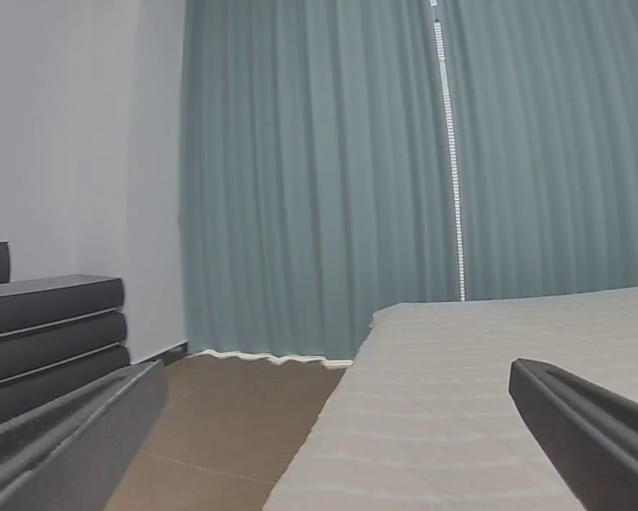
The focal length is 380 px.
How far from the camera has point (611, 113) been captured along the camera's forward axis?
1.547m

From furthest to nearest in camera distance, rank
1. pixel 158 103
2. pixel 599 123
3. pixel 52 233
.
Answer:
pixel 158 103
pixel 52 233
pixel 599 123

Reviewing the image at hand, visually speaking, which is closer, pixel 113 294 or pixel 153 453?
pixel 153 453

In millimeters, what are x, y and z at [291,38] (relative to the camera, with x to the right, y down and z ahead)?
(-175, -1276, 1996)

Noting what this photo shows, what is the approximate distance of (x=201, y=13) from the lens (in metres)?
2.146

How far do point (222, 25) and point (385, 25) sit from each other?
1068 mm

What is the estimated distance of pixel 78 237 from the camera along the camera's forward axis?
1.941 m

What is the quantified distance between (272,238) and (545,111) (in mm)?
1636

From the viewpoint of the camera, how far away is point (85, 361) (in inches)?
64.72

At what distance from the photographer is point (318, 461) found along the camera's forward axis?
1.819 ft

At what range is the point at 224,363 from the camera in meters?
2.205

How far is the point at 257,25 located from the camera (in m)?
2.048

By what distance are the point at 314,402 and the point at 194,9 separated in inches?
98.48

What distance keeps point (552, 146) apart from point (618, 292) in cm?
79.6

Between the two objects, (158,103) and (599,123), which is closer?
(599,123)

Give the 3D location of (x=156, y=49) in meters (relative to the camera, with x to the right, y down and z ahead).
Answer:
(-1.005, -1.203, 1.956)

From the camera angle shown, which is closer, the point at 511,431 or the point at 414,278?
the point at 511,431

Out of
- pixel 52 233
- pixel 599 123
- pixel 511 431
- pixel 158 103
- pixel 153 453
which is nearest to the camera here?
pixel 511 431

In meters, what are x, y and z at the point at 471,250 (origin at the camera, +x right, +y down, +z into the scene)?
(0.769, -0.009, 1.832)

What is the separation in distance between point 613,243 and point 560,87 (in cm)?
85.8

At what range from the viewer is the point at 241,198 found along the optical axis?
7.103ft

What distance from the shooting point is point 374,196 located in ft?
6.386

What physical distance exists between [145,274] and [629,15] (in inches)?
122.00
